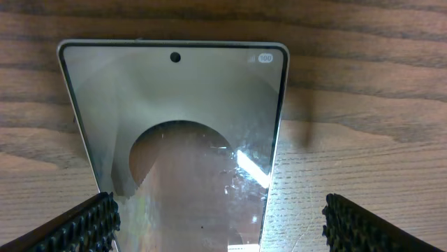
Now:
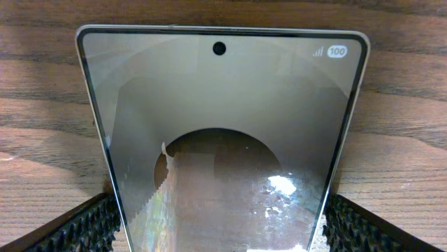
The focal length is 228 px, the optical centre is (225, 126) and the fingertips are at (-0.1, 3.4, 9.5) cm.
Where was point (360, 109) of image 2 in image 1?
[295, 102]
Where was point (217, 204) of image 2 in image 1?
[185, 186]
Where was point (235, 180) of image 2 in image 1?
[197, 165]
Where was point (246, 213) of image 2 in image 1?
[209, 192]
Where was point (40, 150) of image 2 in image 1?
[25, 146]
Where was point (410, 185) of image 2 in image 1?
[341, 162]
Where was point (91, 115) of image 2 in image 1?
[71, 114]
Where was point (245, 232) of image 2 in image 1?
[210, 209]
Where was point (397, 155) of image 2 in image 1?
[328, 138]
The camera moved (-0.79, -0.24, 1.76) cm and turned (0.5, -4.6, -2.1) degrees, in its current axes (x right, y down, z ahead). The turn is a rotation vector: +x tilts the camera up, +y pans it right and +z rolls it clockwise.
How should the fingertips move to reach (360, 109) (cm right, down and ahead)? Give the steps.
Same point in image 1: (295, 102)
Lens distortion: small
With the camera's turn undone = (295, 102) rotated by (-0.5, 4.6, 2.1) degrees = (316, 106)
Shift in x = 316 - 360 = -44 px
Pixels from centre = 316 - 225 = 91 px
Depth = (focal length * move right - pixels from centre * move ahead) / shift = (228 * (-0.79) - 91 * 1.76) / (-44) = (-180.12 - 160.16) / (-44) = -340.28 / (-44) = 7.7 cm
Right of the camera = (x - centre x) * depth / focal length = (360 - 225) * 7.7 / 228 = 4.6 cm
Down from the camera = (y - centre y) * depth / focal length = (109 - 126) * 7.7 / 228 = -0.6 cm
From the fingertips = (right, down, depth) - fingertips = (4.6, -0.6, 7.7) - (-0.1, 3.4, 9.5) = (4.7, -4.0, -1.8) cm
Between the fingers? no
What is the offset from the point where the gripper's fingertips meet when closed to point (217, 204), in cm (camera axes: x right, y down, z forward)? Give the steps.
Same point in image 1: (185, 186)
Lens distortion: small
With the camera's turn undone = (185, 186) rotated by (-0.5, 4.6, 2.1) degrees = (201, 186)
Shift in y = 186 - 204 = -18 px
Pixels from centre = 186 - 126 = 60 px
Depth = (focal length * move down - pixels from centre * move ahead) / shift = (228 * (-0.24) - 60 * 1.76) / (-18) = (-54.72 - 105.6) / (-18) = -160.32 / (-18) = 8.9 cm
Right of the camera = (x - centre x) * depth / focal length = (217 - 225) * 8.9 / 228 = -0.3 cm
Down from the camera = (y - centre y) * depth / focal length = (204 - 126) * 8.9 / 228 = 3.0 cm
From the fingertips = (right, down, depth) - fingertips = (-0.3, 3.0, 8.9) - (-0.1, 3.4, 9.5) = (-0.2, -0.4, -0.6) cm
Between the fingers? yes
